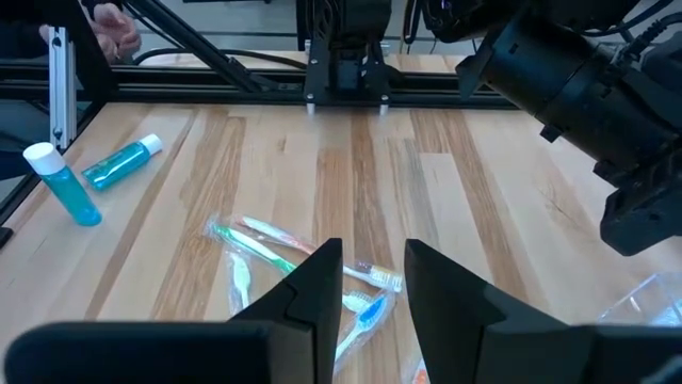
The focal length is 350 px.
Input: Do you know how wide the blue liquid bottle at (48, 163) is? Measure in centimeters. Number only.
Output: 2.5
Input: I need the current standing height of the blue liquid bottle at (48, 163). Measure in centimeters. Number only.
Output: 8.9
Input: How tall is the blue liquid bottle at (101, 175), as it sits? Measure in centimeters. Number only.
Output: 2.0
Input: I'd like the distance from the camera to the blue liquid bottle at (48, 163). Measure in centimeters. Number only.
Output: 30.1
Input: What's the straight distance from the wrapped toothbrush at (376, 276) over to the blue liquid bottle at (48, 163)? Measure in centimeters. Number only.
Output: 31.0
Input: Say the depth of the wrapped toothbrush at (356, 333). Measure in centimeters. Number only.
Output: 28.7
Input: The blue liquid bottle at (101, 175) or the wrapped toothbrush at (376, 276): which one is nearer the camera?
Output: wrapped toothbrush
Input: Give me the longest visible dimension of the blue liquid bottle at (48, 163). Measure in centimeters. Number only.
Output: 9.3
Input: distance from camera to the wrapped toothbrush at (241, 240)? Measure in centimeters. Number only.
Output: 34.4
